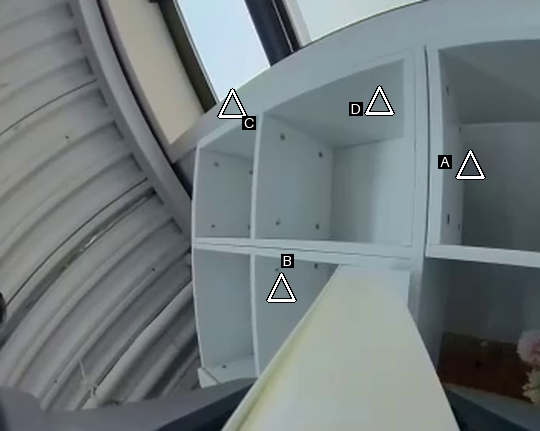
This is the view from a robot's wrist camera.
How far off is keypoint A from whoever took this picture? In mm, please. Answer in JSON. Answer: {"value_mm": 390}
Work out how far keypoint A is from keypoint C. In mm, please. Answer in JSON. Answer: {"value_mm": 775}
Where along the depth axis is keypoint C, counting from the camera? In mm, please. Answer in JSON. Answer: {"value_mm": 851}
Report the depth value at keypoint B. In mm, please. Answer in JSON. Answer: {"value_mm": 485}
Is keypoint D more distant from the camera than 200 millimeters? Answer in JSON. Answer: {"value": true}
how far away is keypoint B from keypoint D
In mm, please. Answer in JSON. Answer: {"value_mm": 409}
